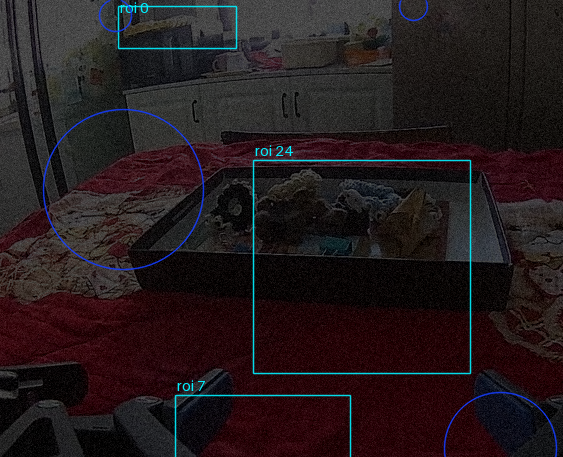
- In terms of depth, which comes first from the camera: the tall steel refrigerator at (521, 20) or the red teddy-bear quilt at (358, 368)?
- the red teddy-bear quilt
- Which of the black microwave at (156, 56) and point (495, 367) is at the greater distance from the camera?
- the black microwave at (156, 56)
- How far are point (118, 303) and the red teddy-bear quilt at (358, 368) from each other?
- about 223 mm
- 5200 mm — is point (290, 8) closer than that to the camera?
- yes
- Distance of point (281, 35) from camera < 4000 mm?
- yes
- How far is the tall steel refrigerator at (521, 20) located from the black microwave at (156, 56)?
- about 1625 mm
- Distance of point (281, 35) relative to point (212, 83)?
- about 441 mm
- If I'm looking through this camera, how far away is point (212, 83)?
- about 1998 mm
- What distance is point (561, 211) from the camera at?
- about 425 mm
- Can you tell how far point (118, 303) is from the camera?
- about 379 mm
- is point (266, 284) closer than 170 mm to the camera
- no
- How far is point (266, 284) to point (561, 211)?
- about 333 mm
